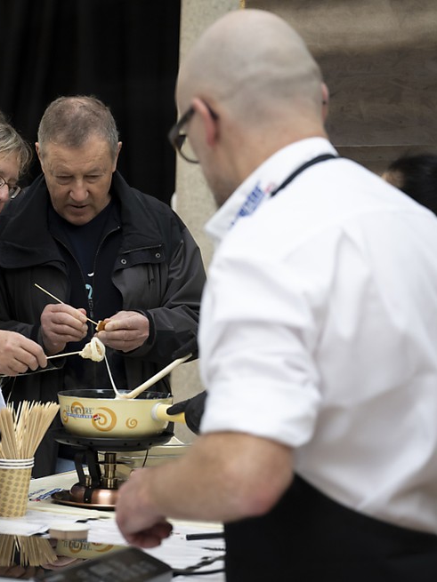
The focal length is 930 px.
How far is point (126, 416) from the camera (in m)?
2.22
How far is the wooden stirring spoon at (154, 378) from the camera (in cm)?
242.7
